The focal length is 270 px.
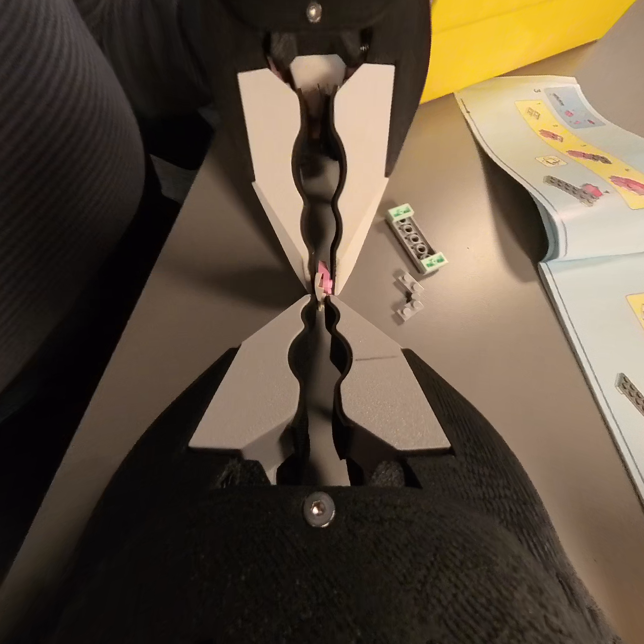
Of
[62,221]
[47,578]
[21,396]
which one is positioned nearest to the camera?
[47,578]

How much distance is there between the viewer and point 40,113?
0.14 metres

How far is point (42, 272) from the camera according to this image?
0.15m

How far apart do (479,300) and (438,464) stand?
13.8cm

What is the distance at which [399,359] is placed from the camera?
0.09 m

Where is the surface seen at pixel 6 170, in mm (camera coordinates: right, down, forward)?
(-147, -70, 126)

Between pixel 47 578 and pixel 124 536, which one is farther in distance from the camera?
pixel 47 578

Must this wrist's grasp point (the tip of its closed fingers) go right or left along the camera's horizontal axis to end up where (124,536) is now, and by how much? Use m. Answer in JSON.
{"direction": "left", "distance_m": 0.036}

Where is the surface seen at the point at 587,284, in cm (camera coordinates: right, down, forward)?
(17.5, -2.5, 17.8)

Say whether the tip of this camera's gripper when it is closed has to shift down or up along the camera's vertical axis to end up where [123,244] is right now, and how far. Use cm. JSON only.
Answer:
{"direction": "up", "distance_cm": 4.9}

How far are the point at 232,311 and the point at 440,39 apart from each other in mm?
216

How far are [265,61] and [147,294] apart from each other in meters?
0.12

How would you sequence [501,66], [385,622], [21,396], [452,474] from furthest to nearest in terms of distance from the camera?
[501,66]
[21,396]
[452,474]
[385,622]

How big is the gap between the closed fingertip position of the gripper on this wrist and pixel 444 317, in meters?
0.08

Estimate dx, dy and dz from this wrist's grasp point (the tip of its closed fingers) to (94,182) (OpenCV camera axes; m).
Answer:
(-0.141, -0.073, 0.015)

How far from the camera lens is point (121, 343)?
14.2cm

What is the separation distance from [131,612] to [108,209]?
218 mm

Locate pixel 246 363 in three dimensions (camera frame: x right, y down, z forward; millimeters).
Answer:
(-25, 14, 89)

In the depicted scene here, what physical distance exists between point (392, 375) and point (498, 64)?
29.9cm

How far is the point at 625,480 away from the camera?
0.469 ft

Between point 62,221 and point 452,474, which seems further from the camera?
point 62,221

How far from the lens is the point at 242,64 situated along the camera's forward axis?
0.365 feet

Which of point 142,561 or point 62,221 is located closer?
point 142,561

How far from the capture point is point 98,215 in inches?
6.91

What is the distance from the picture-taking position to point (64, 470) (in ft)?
0.40

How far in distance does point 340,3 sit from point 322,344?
141mm

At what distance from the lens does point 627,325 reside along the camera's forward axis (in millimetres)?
172
